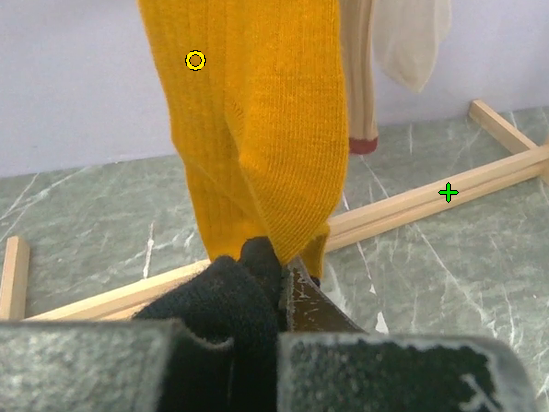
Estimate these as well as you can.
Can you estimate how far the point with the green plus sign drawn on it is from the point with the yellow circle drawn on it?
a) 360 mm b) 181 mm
a)
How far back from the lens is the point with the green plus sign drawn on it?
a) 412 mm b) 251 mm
a)
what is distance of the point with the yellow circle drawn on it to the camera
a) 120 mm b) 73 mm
a)
